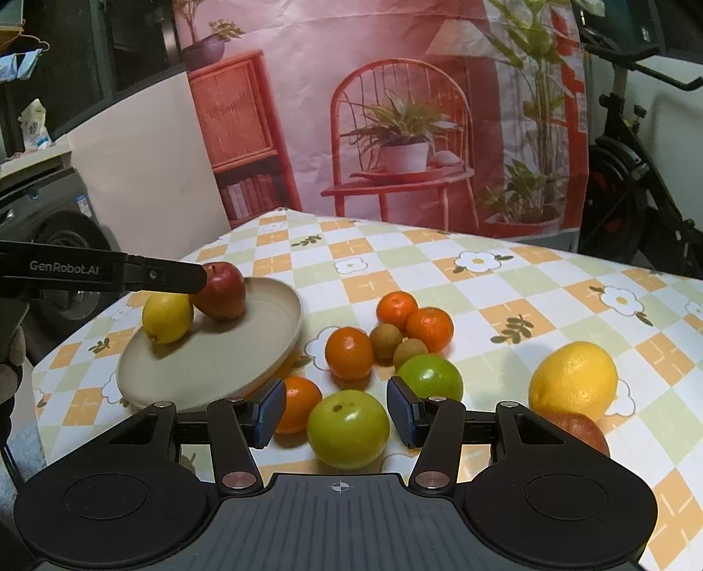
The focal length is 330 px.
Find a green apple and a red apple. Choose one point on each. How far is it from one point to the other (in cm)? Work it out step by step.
Green apple: at (347, 425), depth ≈ 16.7 cm
Red apple: at (220, 300), depth ≈ 31.3 cm
Offset across the image ≈ 14.0 cm
Depth offset = 31.3 - 16.7 = 14.6 cm
Straight-line distance = √(offset across the image² + depth offset²) = √(14.0² + 14.6²) = 20.2 cm
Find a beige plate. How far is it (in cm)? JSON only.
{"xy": [220, 359], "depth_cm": 29.0}
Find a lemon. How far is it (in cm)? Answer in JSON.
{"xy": [167, 314], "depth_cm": 30.0}
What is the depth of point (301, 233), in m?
0.540
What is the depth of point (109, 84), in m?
0.876
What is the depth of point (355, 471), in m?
0.183
